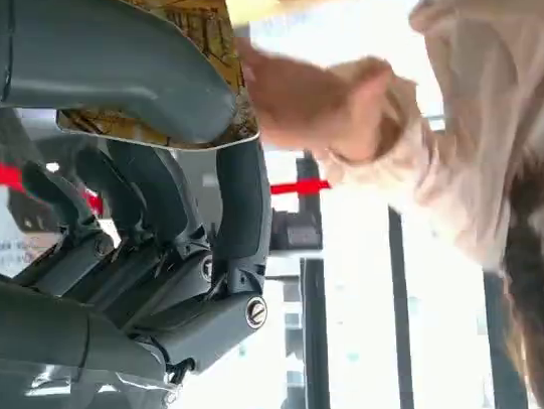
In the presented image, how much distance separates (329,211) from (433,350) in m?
1.266

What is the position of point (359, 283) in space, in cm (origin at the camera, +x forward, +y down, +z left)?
(342.5, 61.1, -66.1)

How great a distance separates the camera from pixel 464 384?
3099mm

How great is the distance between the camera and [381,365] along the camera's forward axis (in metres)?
3.260

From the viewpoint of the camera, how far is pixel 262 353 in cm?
348.9

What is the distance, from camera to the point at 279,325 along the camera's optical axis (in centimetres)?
349.5

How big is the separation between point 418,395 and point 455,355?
0.381 metres

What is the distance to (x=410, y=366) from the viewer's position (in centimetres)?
321.2

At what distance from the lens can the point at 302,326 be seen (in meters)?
3.456

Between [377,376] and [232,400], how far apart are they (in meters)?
1.156

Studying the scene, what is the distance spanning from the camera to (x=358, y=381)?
10.740 ft

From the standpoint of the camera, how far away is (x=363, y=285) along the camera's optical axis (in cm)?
341.2

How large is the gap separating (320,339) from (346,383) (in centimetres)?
36.0

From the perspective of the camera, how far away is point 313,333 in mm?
3418

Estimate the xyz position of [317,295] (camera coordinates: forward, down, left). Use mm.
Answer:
(3467, 719, -345)

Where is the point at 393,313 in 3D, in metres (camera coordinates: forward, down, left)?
(3.317, 0.814, -0.891)
